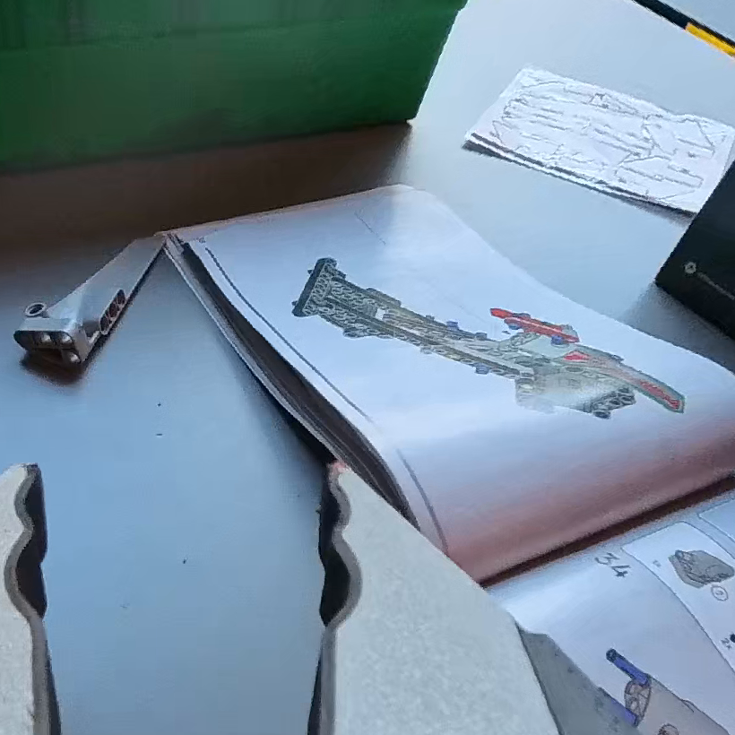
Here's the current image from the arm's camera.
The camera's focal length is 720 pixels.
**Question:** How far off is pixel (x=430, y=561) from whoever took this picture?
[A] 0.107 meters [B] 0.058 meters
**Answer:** [A]

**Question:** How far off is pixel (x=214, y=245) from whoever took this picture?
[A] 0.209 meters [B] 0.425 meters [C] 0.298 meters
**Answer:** [C]

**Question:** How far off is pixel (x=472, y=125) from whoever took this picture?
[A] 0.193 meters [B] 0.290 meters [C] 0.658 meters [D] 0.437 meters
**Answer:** [D]

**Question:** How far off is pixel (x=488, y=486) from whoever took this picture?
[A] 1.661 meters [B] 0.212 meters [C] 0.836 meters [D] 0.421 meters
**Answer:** [B]

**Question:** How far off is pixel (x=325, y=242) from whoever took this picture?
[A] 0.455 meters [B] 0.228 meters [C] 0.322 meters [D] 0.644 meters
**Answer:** [C]

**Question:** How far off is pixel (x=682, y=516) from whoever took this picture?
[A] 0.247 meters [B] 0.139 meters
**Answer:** [A]

